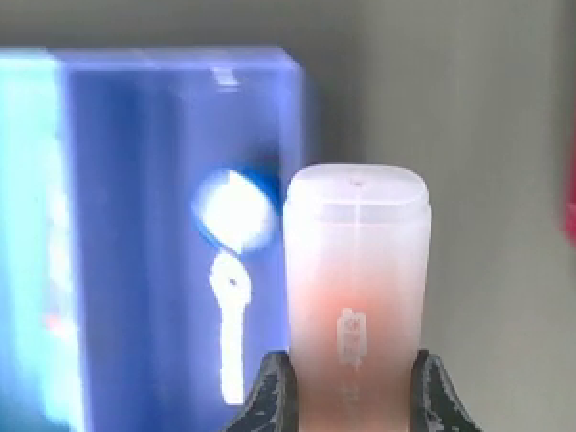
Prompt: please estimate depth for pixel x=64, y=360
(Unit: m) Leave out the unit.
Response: 0.334

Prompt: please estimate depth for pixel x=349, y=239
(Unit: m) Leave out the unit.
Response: 0.122

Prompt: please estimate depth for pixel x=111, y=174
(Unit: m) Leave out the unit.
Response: 0.276

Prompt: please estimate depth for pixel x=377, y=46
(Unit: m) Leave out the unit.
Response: 0.293

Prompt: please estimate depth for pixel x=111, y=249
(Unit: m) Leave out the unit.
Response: 0.276

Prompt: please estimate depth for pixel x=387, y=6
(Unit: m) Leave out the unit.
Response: 0.291

